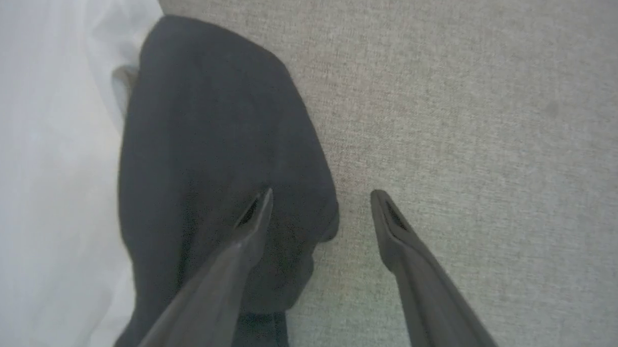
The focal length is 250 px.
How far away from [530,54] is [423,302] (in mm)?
147

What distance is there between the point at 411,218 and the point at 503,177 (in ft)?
0.170

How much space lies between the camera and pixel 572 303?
0.122 meters

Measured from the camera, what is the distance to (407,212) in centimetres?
11.7

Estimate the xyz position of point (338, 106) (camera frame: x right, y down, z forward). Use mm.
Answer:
(14, -32, 119)

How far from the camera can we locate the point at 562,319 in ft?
0.398

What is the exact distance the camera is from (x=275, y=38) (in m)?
0.121

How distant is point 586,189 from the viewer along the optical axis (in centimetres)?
12.3

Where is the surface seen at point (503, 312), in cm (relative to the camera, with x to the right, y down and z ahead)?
(9.6, 6.9, 11.9)

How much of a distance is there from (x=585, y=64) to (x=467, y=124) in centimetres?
8.5

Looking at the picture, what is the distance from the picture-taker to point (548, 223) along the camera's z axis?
12.1 centimetres

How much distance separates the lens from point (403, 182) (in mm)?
118

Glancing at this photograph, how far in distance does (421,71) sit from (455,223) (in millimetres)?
76

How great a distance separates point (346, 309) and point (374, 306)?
0.013m

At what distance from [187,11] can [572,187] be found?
216 millimetres

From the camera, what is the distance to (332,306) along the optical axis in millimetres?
114

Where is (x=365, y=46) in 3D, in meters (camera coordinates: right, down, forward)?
(0.028, -0.064, 0.122)

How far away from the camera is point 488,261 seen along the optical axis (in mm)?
119
